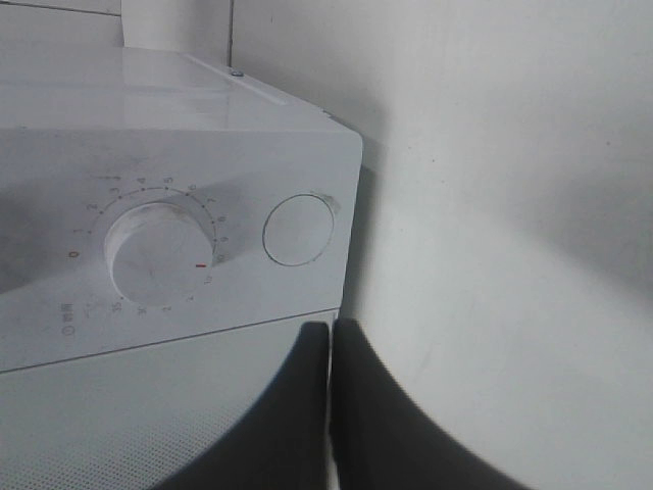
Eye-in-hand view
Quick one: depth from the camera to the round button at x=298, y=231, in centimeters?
22.6 cm
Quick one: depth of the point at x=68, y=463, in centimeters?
22.1 cm
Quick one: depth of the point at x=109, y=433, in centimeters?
22.4 cm
